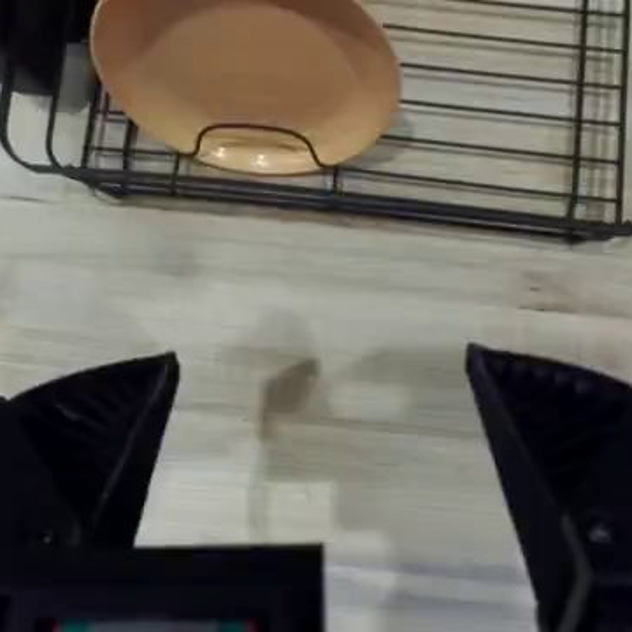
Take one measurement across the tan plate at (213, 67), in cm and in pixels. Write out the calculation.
Physical size ≈ 17.5 cm
Opposite edges: (106, 86), (397, 86)
Size in pixels = 397 − 106 = 291 px
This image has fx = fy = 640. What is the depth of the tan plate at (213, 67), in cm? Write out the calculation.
Distance = focal length × physical size ÷ size in pixels = 640 × 17.5 ÷ 291 = 38.5 cm
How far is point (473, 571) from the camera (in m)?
0.423
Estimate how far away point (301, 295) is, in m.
0.449
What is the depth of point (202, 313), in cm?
44.8
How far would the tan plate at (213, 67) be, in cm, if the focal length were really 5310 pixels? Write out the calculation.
Distance = focal length × physical size ÷ size in pixels = 5310 × 17.5 ÷ 291 = 319.3 cm
